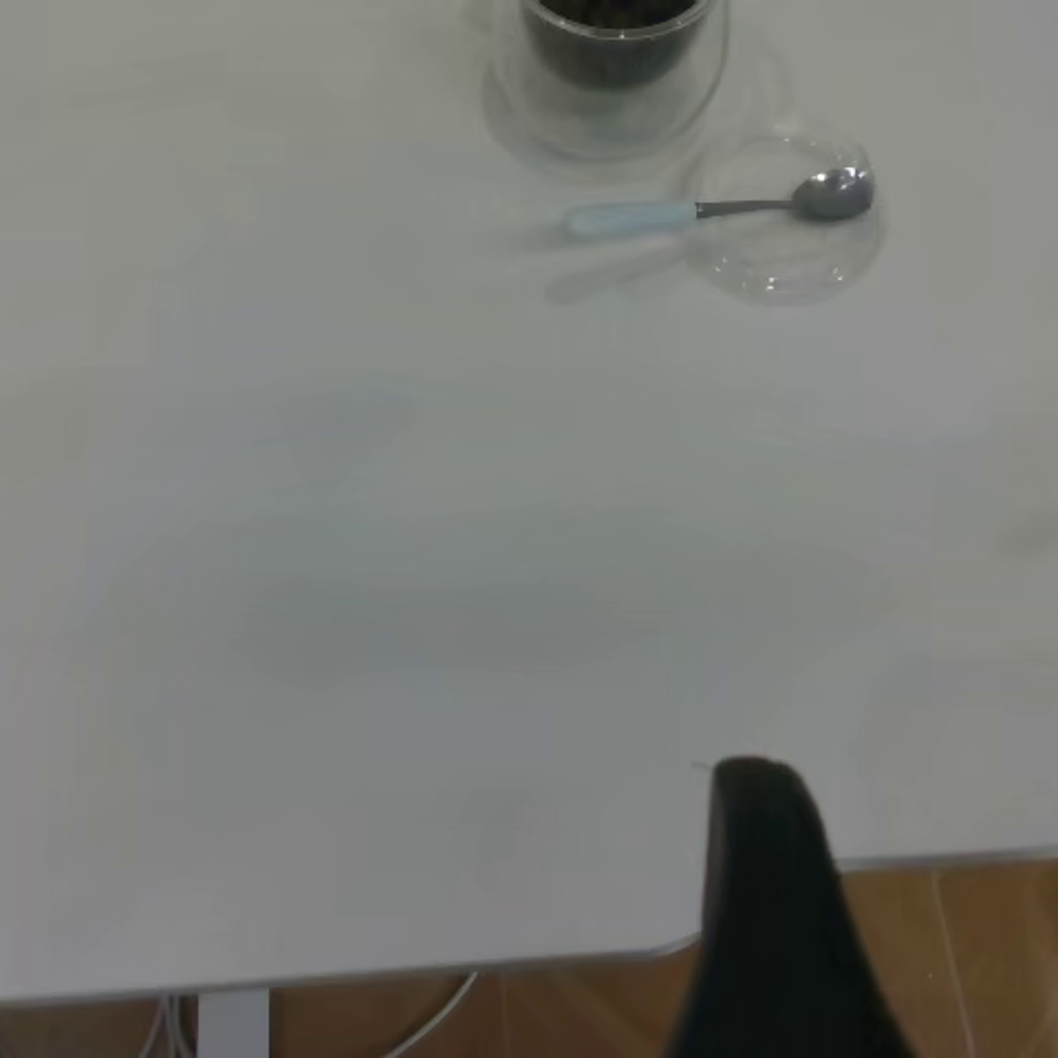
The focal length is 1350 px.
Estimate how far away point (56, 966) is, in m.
0.448
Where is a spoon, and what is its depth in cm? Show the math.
Position in the image: (840, 192)
Edges: (567, 214), (874, 192)
Span in the image = sqrt((874 - 567)^2 + (214 - 192)^2) = 308 px
Physical span ≈ 13.3 cm
Depth = focal length * physical span / span in the image = 1350 * 13.3 / 308 = 58.3 cm
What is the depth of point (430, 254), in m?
0.572
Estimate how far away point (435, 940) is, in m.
0.452
